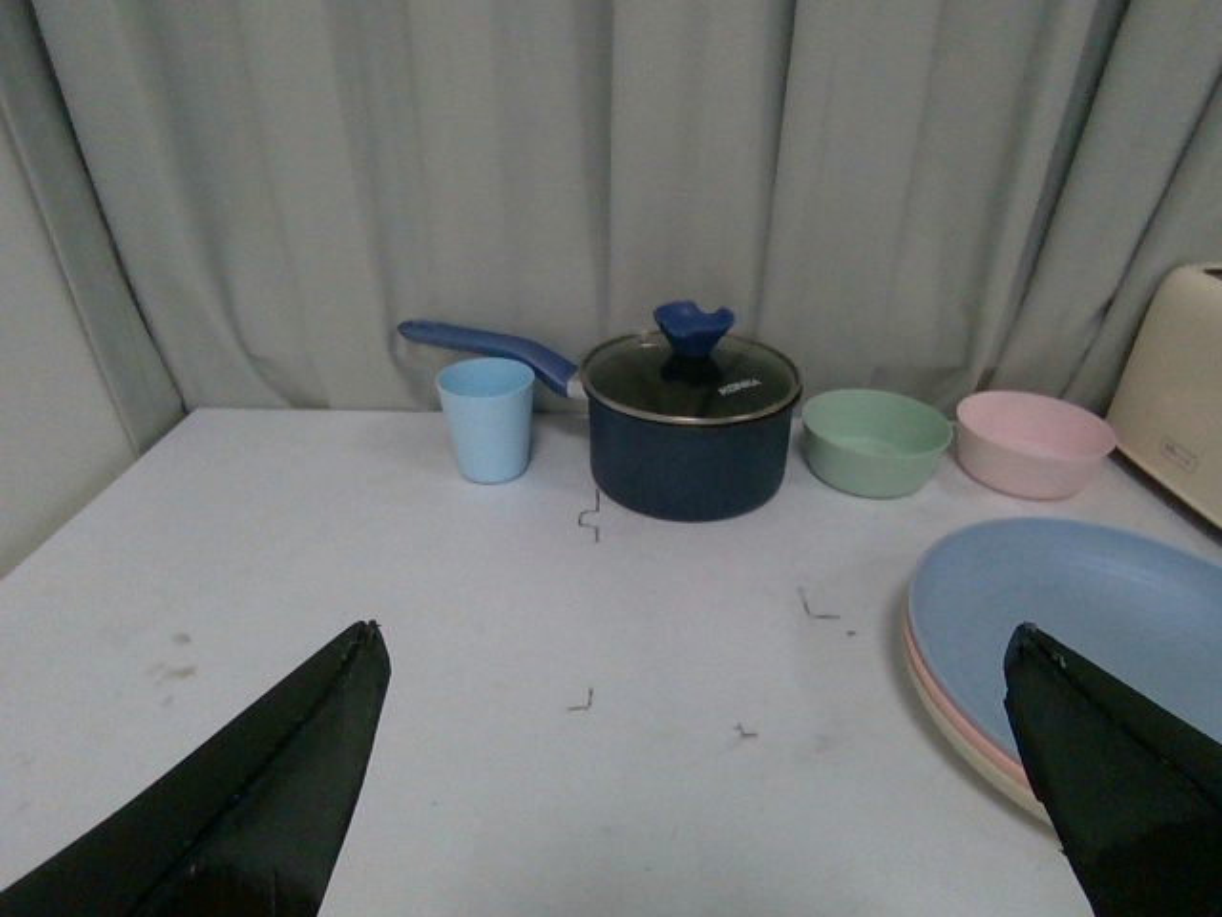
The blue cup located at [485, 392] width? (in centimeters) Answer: It measures about 6.4cm.
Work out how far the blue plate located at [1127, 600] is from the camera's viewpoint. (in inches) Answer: Roughly 18.6in.
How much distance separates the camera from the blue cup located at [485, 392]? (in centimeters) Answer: The depth is 63.0cm.
